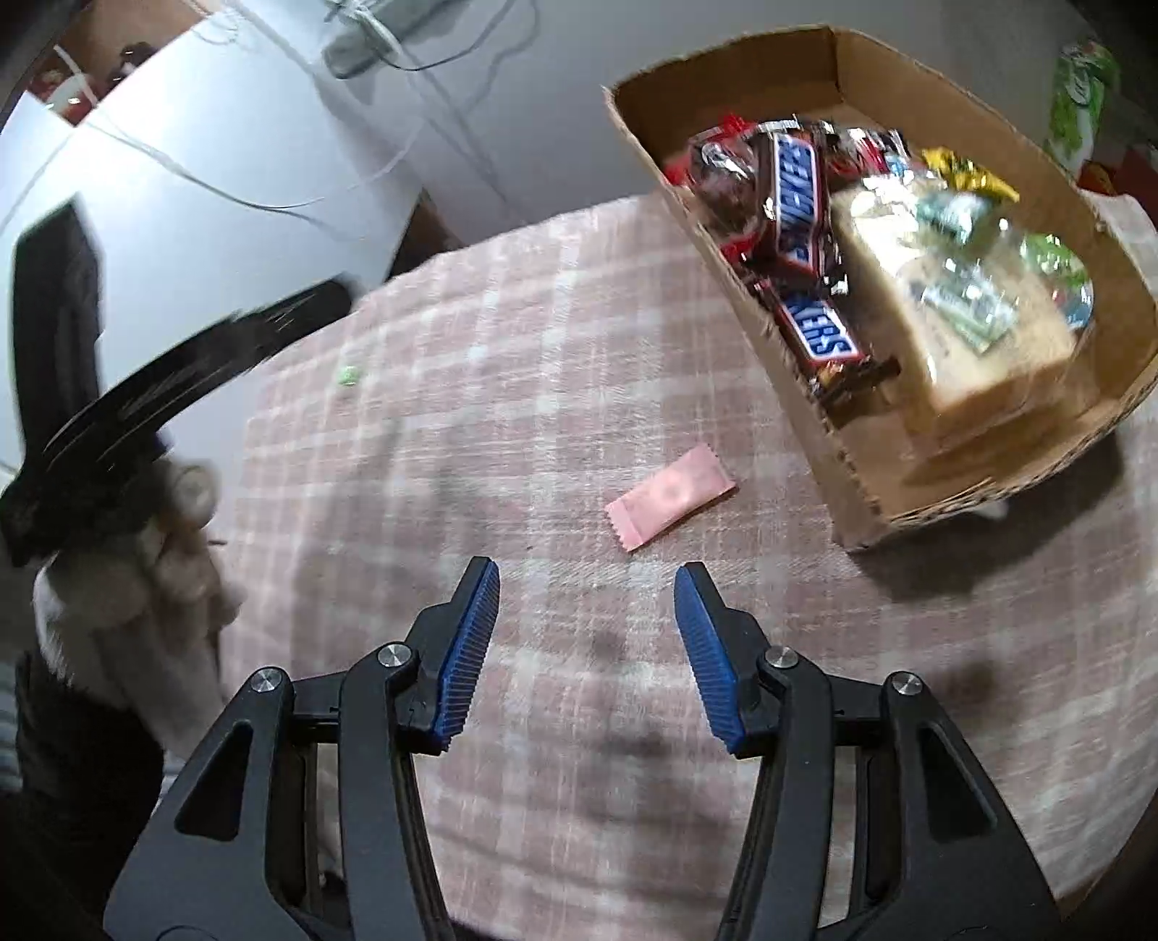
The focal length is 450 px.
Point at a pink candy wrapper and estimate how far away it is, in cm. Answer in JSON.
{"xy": [697, 478], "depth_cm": 16.6}
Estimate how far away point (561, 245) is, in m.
0.243
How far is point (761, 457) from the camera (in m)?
0.162
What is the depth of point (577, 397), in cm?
20.4
